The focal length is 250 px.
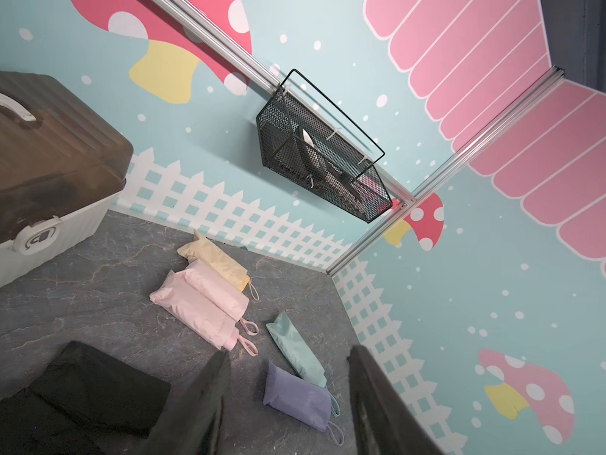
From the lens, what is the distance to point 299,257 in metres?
1.017

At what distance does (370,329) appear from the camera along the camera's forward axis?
0.964m

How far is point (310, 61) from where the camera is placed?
54.4 cm

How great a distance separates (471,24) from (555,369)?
2.580ft

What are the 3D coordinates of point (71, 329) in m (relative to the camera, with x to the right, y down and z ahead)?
(-0.362, 0.148, 0.377)

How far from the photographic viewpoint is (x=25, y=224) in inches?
11.18

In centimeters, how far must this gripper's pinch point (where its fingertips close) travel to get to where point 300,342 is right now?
60.8

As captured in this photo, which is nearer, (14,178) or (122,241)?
(14,178)

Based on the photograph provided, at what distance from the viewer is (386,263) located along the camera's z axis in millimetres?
994

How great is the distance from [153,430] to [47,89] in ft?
1.640

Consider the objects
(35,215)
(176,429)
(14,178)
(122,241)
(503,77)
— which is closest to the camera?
(176,429)

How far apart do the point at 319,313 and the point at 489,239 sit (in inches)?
21.93

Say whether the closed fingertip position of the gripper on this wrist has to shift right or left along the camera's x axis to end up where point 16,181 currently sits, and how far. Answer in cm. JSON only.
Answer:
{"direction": "left", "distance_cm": 30.4}

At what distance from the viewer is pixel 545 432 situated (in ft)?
2.044

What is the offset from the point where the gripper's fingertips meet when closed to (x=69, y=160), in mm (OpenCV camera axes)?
(-294, -128, 209)

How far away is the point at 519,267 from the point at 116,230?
3.336 ft

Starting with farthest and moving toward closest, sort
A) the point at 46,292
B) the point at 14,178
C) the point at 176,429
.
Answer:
the point at 46,292
the point at 14,178
the point at 176,429

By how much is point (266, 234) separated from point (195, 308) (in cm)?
39.2

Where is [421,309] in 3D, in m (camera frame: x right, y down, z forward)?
(0.385, 0.249, 0.867)

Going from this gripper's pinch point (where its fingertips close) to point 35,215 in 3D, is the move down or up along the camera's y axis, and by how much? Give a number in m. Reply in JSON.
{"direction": "up", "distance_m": 0.061}

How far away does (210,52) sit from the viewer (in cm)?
46.8

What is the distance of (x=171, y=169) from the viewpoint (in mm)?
590

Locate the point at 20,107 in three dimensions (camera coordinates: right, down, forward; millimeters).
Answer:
(-361, -143, 298)

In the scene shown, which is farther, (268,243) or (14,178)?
(268,243)

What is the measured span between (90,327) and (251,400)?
319 millimetres

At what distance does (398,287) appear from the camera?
0.939m

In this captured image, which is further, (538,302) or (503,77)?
(503,77)
